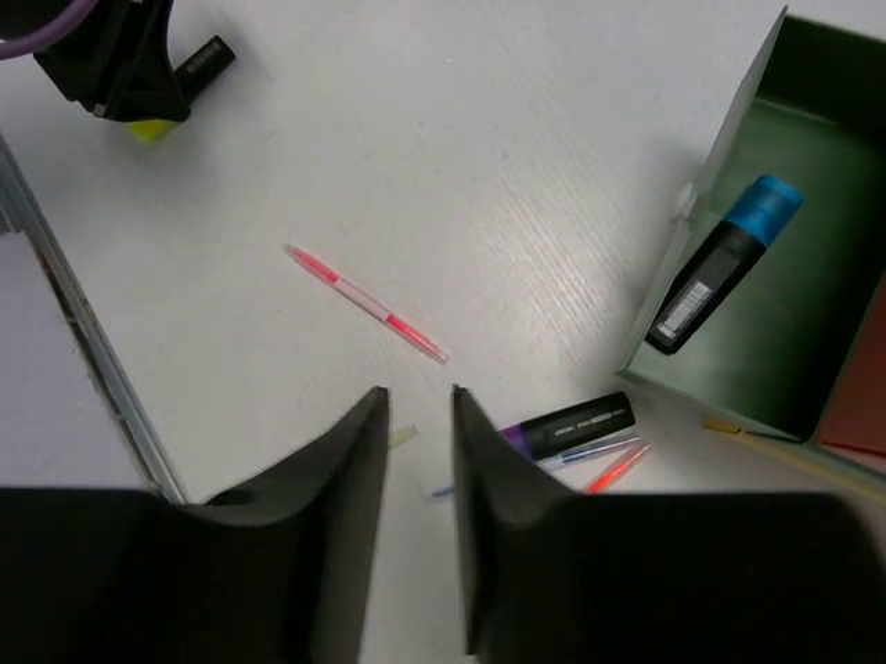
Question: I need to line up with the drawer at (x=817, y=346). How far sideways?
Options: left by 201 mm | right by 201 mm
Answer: right by 201 mm

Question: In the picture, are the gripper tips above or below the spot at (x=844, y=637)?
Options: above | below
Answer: above

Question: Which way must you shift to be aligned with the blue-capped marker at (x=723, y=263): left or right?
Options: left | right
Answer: right

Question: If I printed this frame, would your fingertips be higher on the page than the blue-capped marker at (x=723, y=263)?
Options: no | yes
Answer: no

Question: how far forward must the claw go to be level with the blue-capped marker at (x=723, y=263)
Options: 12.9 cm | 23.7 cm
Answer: 12.9 cm

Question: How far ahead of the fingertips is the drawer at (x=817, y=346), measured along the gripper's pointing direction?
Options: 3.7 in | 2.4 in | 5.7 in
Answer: 3.7 in

